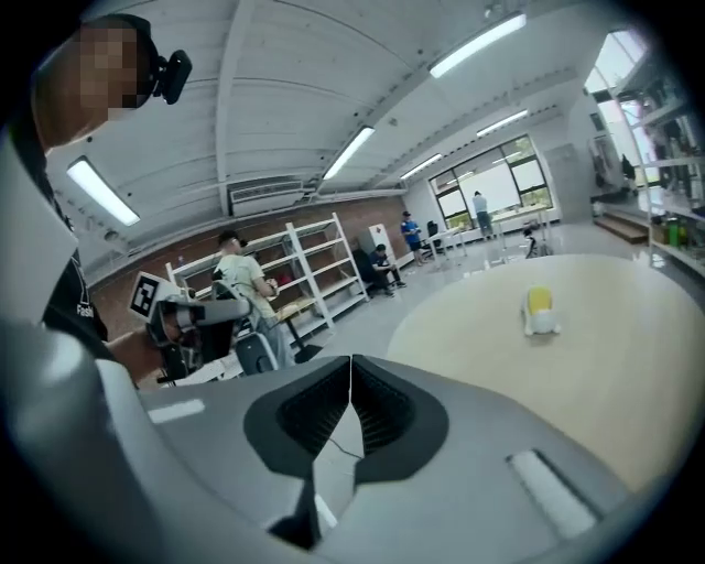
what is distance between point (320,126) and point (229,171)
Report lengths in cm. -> ~144.5 centimetres
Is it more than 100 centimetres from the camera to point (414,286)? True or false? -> true
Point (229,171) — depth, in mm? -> ~1899 millimetres
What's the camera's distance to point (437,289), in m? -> ~2.692 metres
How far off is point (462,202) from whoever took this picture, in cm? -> ~448.1 centimetres
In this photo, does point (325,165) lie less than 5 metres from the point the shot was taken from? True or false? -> true
